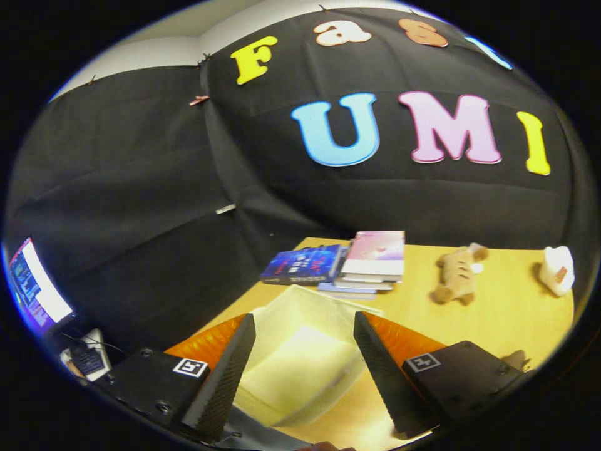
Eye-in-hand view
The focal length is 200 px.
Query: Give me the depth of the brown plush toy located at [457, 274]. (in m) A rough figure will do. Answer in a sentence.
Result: Along the camera's viewing axis, the brown plush toy located at [457, 274] is 0.40 m out.
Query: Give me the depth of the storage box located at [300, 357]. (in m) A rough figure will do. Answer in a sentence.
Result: Along the camera's viewing axis, the storage box located at [300, 357] is 0.35 m out.
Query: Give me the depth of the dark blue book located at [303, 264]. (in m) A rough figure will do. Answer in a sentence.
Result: Along the camera's viewing axis, the dark blue book located at [303, 264] is 0.63 m out.
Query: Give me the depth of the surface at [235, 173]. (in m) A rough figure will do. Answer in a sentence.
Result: Along the camera's viewing axis, the surface at [235, 173] is 1.01 m out.
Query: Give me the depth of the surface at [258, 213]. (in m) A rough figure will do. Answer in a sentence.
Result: Along the camera's viewing axis, the surface at [258, 213] is 1.07 m out.
